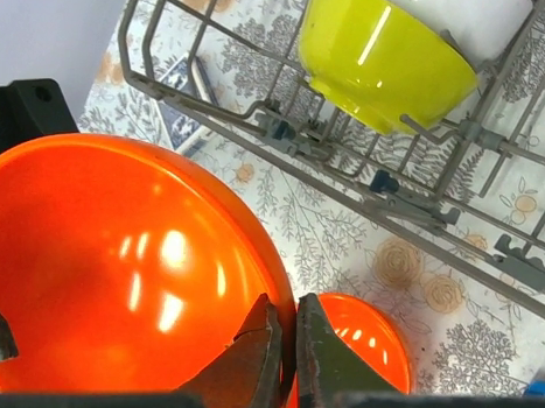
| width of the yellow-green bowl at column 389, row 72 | 6.0 centimeters |
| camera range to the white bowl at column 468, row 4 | 25.6 centimeters |
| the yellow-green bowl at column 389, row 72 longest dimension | 9.6 centimeters |
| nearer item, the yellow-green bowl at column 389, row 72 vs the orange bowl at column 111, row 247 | The orange bowl |
